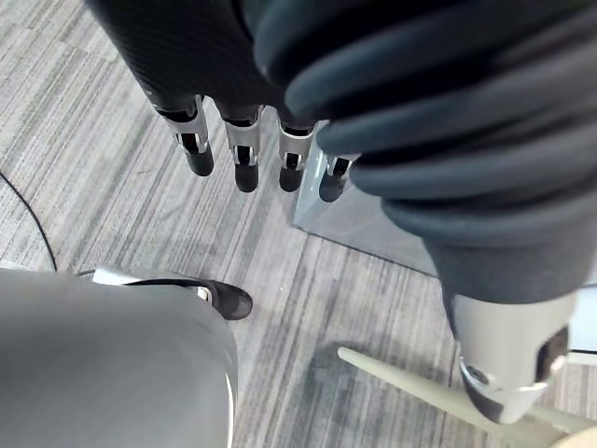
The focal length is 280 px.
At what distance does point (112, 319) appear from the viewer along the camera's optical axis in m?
0.165

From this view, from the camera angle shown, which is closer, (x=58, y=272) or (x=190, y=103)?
(x=190, y=103)

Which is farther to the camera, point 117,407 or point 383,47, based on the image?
point 117,407

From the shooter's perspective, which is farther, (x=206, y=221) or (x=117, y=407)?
(x=206, y=221)

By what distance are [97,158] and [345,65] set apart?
0.682 m

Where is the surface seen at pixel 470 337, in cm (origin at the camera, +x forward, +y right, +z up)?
(10.5, 6.1, -3.8)

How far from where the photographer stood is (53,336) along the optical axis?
0.129 m

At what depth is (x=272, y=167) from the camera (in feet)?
2.090

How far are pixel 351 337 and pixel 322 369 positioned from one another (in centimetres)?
8.6

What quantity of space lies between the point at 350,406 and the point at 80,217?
2.087 ft

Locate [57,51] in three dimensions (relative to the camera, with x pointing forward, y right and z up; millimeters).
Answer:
(595, -536, 390)

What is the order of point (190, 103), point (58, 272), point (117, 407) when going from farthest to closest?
point (58, 272)
point (117, 407)
point (190, 103)

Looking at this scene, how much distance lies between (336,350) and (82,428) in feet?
1.688

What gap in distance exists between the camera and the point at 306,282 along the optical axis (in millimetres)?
596

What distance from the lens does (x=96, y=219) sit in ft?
1.767

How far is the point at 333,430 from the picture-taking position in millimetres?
547

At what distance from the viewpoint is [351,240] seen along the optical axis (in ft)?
1.989

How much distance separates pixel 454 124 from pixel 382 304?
620mm

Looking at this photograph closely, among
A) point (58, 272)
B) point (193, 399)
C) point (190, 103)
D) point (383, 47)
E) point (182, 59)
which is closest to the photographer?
point (383, 47)

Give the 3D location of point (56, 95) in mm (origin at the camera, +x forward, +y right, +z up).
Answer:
(575, -516, 284)

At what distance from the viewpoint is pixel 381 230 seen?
52.1 cm

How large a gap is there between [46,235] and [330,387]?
1.993 ft

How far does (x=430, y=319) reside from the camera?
639 millimetres
